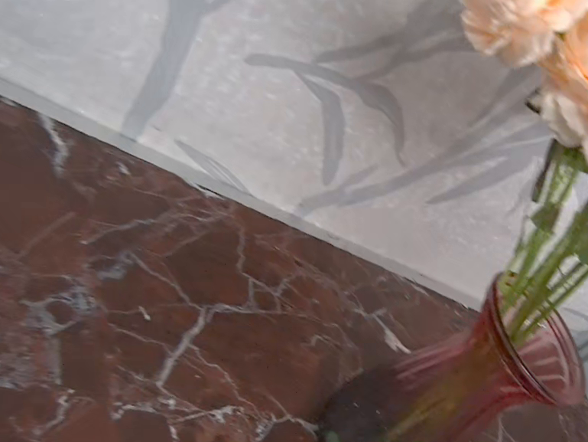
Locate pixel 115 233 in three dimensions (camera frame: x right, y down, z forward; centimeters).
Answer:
(-14.6, 1.0, 47.4)

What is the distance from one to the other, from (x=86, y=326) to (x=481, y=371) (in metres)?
0.29

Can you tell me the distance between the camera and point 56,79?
0.53m

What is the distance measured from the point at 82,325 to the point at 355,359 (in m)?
0.26

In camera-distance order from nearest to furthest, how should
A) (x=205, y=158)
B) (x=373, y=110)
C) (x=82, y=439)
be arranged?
(x=82, y=439) < (x=373, y=110) < (x=205, y=158)

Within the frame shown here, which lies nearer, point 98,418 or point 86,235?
point 98,418

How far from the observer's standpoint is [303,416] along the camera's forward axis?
1.536ft

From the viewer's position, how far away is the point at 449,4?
0.47 metres

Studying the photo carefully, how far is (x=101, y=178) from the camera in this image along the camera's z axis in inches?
19.65

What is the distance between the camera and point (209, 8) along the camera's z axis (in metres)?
0.48

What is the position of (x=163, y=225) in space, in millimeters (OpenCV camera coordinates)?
(-115, 4, 506)

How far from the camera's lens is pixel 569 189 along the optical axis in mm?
275

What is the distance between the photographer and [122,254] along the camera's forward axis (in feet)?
1.52

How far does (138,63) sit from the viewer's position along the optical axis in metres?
0.52

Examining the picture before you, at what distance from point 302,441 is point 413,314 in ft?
0.81

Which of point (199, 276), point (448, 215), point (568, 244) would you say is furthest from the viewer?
point (448, 215)

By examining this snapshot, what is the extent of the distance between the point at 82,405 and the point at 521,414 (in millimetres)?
541

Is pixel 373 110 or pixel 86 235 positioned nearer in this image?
pixel 86 235

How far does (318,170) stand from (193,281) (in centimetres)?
19.8

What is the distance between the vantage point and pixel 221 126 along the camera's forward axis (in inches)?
22.21

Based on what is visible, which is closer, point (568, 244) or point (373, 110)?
point (568, 244)

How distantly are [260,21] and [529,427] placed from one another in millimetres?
575

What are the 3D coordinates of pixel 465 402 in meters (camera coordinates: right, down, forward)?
(0.127, 0.125, 0.360)
